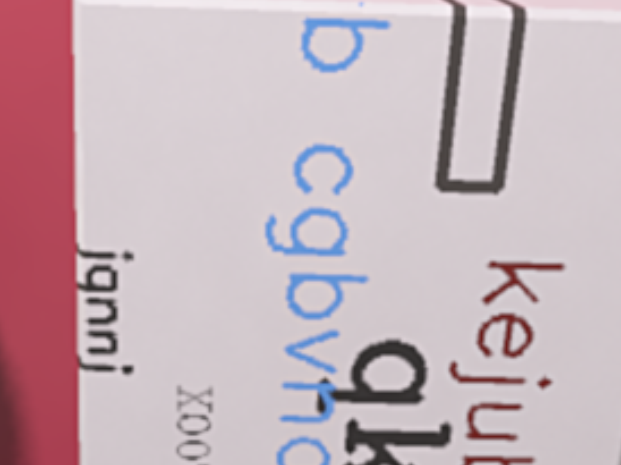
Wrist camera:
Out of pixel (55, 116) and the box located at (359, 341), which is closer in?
box located at (359, 341)

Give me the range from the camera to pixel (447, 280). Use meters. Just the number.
0.107

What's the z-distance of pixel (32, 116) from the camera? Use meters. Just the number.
0.155

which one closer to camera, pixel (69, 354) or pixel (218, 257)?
pixel (218, 257)

